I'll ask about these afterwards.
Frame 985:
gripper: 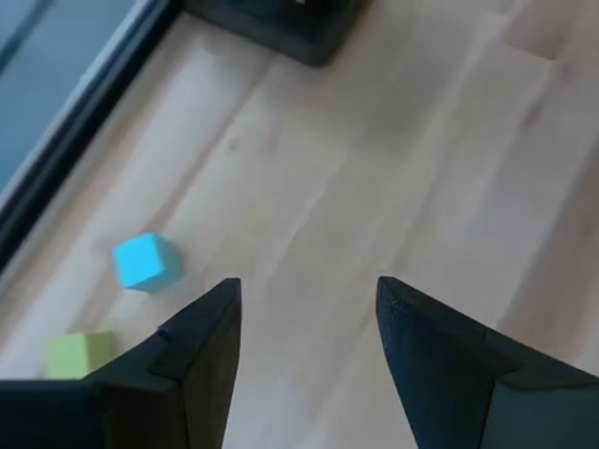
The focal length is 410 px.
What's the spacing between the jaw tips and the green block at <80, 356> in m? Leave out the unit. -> 0.206
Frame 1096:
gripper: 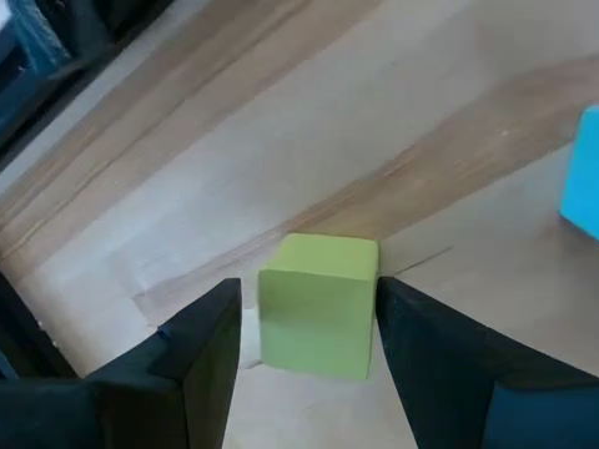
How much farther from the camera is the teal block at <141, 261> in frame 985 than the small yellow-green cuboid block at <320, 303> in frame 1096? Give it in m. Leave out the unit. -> 0.157
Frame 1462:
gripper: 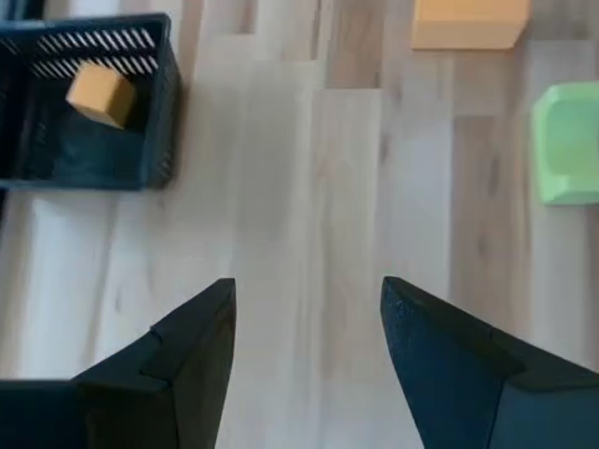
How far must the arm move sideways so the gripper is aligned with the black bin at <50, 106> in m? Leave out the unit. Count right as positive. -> -0.188
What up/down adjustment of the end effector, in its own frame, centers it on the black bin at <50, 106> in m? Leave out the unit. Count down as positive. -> -0.038
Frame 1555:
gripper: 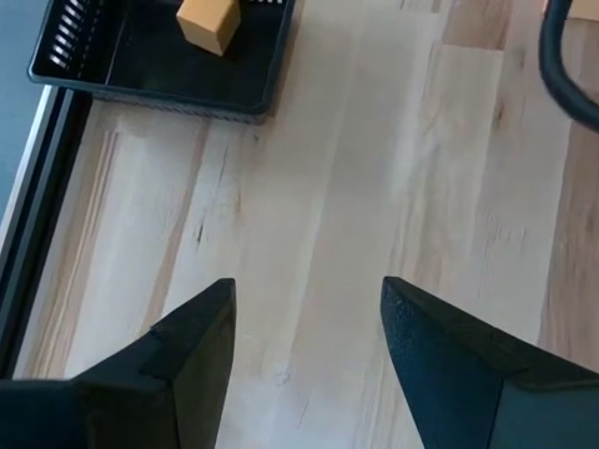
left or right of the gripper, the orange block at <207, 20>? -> left
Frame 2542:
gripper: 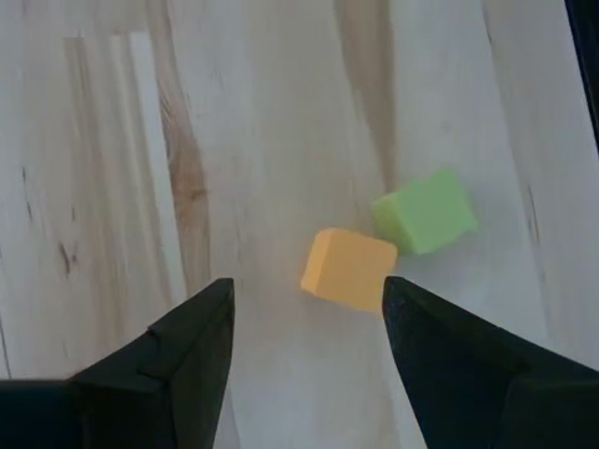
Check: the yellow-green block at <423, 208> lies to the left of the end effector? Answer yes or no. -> no
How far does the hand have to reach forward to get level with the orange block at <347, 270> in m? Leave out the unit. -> 0.054
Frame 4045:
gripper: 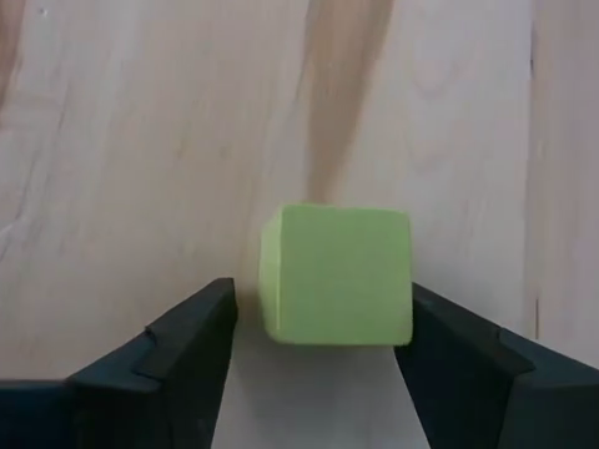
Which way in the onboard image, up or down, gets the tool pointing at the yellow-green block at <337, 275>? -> up
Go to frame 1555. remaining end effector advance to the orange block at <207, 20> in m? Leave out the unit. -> 0.188
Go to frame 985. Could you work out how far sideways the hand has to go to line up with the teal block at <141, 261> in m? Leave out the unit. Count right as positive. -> -0.098
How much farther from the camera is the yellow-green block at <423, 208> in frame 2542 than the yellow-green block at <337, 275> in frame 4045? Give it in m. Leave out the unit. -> 0.085
